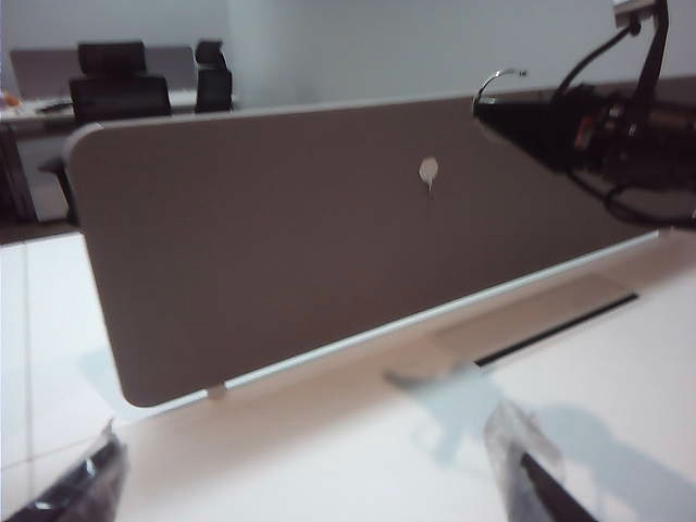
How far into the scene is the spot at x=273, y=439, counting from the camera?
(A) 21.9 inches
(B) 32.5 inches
A
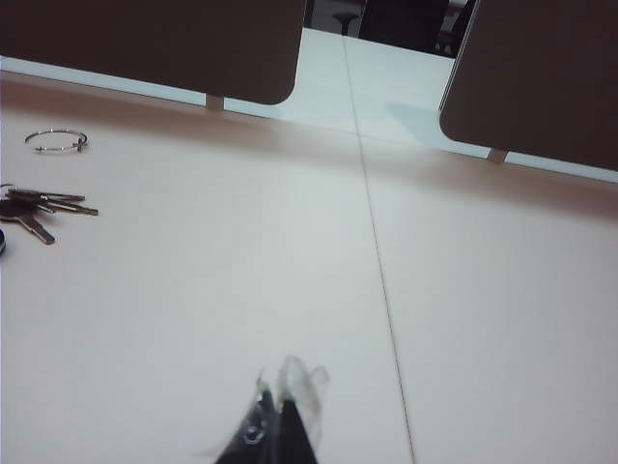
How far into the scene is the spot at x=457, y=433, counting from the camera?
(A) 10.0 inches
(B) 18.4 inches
A
